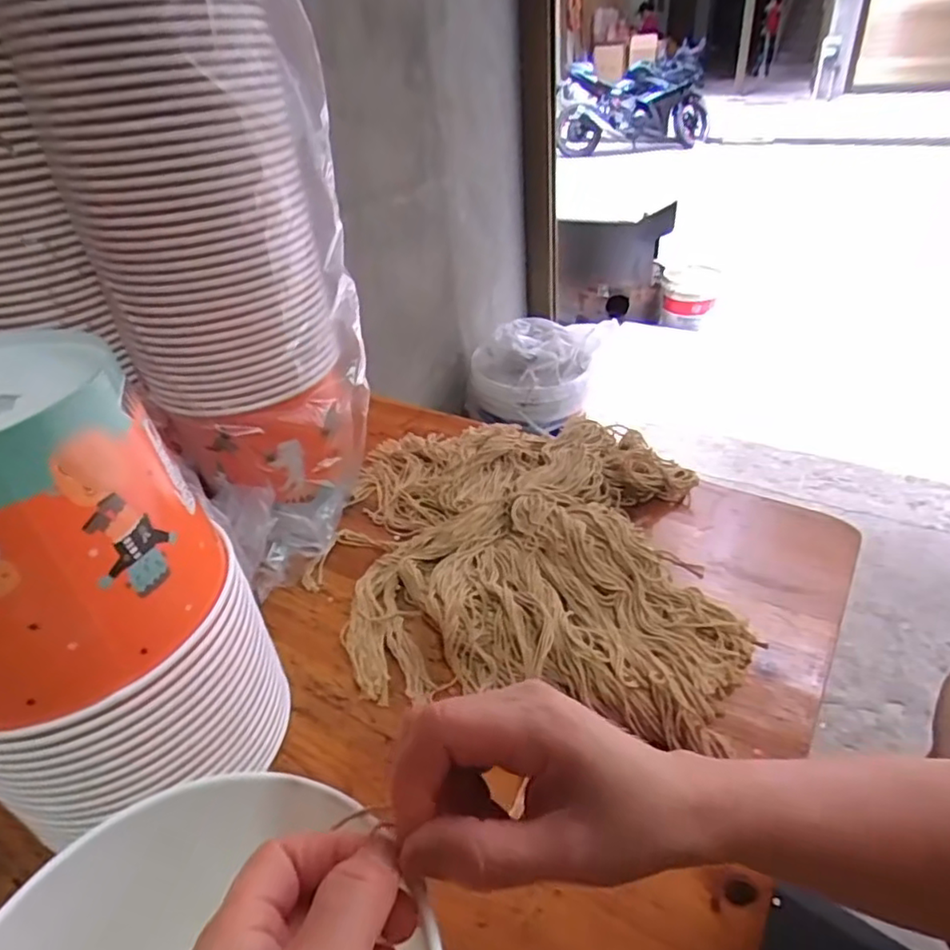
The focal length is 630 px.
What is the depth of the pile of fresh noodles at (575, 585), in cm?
51.4
